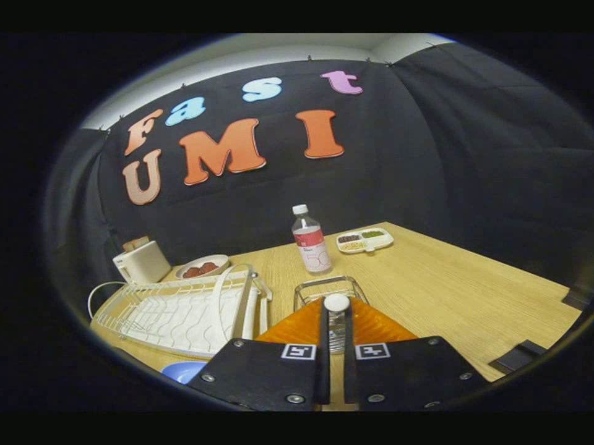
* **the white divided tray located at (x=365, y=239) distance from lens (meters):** 0.56
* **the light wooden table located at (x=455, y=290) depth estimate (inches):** 10
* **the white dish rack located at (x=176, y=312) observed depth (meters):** 0.35
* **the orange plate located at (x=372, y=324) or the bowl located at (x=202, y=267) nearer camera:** orange plate
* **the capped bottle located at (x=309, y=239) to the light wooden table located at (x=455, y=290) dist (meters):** 0.31
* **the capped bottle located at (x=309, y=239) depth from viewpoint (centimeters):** 42
